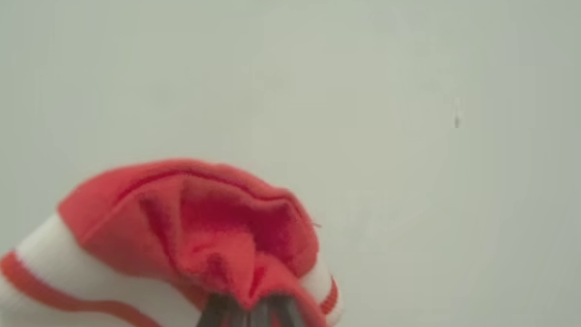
- I'm checking: the surface at (488, 173) further than 400 millimetres from the camera? (yes/no)
- yes
- please estimate depth for the surface at (360, 254)
- Maybe 542 millimetres.
- Could you check which is nearer to the camera, the surface at (85, 93) or the surface at (579, 115)?
- The surface at (579, 115) is nearer the lens.
- How much distance separates the camera from the surface at (542, 131)?
- It's 486 millimetres away.
- depth from camera for the surface at (439, 238)
- It's 520 millimetres away.
- Give me the depth of the surface at (97, 90).
- Depth: 592 millimetres.
